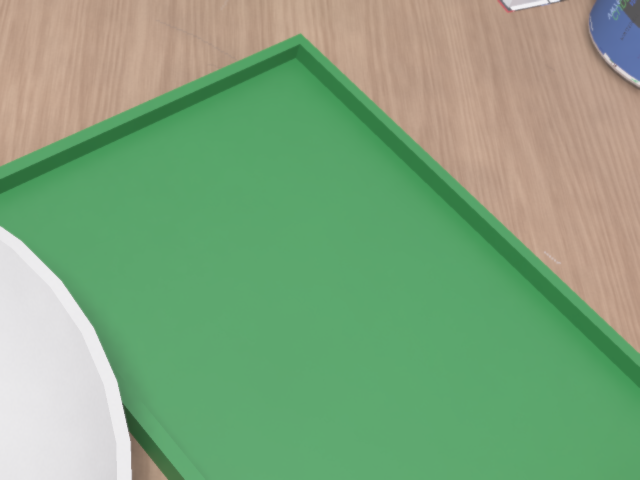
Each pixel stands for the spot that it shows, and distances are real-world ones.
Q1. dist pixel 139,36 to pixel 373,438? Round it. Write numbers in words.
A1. seventeen centimetres

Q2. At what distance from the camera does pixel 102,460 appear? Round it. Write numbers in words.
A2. twenty-one centimetres

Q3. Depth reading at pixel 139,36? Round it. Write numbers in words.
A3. thirty-five centimetres

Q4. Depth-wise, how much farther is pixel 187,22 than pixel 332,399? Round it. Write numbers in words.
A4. eight centimetres

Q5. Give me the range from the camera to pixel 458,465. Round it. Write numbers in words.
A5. twenty-seven centimetres

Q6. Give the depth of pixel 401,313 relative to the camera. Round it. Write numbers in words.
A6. thirty centimetres

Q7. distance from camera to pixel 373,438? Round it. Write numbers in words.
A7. twenty-seven centimetres

